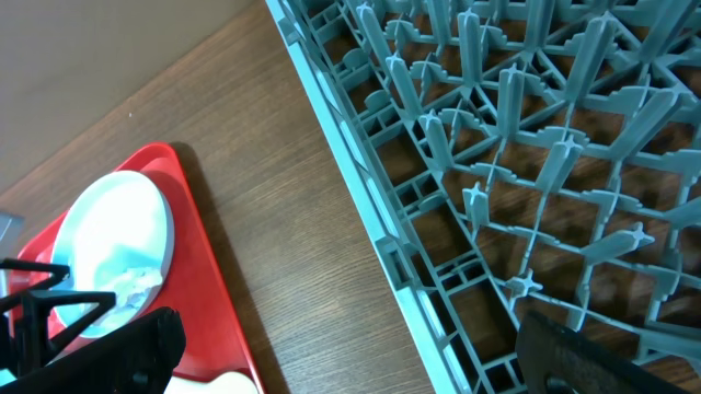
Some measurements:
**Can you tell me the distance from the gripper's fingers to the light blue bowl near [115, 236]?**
around 41.2 cm

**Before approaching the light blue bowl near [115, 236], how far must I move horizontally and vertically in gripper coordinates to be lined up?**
left 27.0 cm, down 14.1 cm

